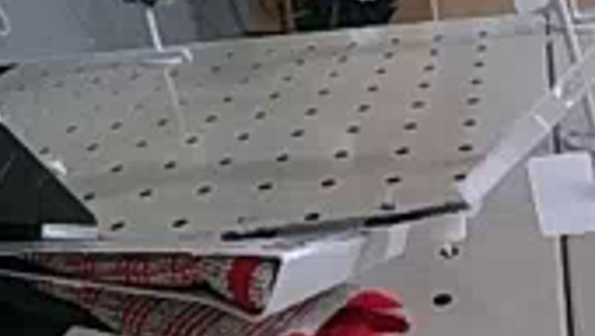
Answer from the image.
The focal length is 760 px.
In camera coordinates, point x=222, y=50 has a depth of 0.557 meters.
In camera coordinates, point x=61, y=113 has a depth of 0.497 meters.
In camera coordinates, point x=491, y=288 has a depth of 0.243 meters.
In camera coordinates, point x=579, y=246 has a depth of 0.253 meters.
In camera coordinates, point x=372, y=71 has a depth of 0.463 meters.
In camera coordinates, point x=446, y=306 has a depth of 0.241 meters.
